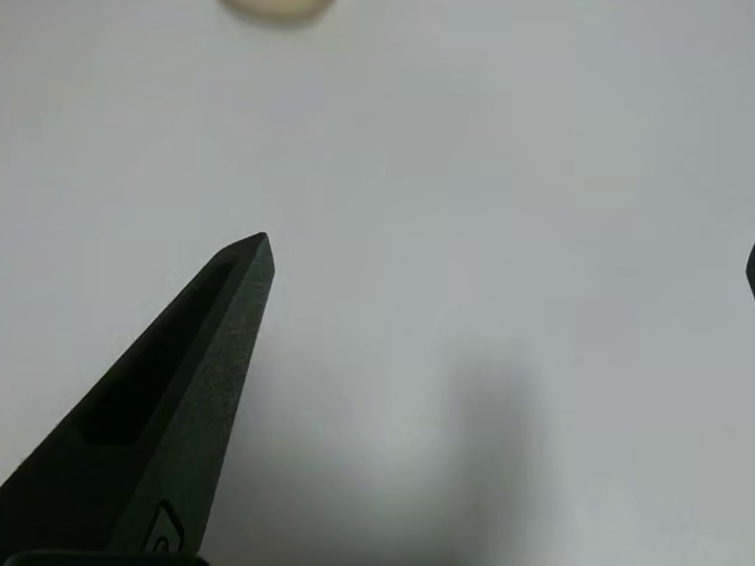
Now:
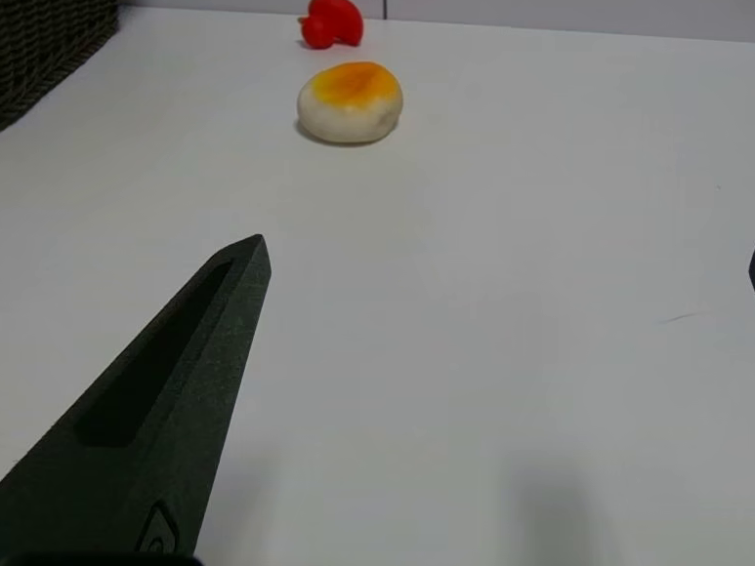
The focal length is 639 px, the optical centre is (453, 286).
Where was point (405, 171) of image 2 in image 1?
[346, 64]
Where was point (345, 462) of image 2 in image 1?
[284, 449]
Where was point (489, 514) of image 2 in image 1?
[425, 505]
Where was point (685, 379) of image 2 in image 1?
[624, 346]
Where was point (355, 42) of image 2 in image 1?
out of view
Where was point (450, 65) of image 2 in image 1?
out of view
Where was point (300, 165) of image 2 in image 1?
[223, 52]
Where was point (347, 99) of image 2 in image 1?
out of view
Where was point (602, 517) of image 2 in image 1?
[531, 505]
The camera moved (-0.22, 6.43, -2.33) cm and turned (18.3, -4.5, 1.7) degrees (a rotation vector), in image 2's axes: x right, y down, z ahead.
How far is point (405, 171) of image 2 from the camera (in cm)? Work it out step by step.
In image 1: (346, 64)
Lens distortion: small
Without the rotation = (346, 64) rotated by (-18.3, 4.5, -1.7) degrees = (399, 280)
Parallax in y = 280 - 171 = 109 px
Pixels from centre = 280 - 286 = -6 px
Depth = (focal length × move down - pixels from centre × move ahead) / parallax = (639 × 6.43 - (-6) × (-2.33)) / 109 = (4108.77 - 13.98) / 109 = 4094.79 / 109 = 37.6 cm
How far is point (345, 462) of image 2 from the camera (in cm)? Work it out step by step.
In image 1: (284, 449)
Lens distortion: small
Without the rotation = (284, 449) rotated by (-18.3, 4.5, -1.7) degrees = (325, 694)
Parallax in y = 694 - 462 = 232 px
Pixels from centre = 694 - 286 = 408 px
Depth = (focal length × move down - pixels from centre × move ahead) / parallax = (639 × 6.43 - 408 × (-2.33)) / 232 = (4108.77 - (-950.64)) / 232 = 5059.41 / 232 = 21.8 cm
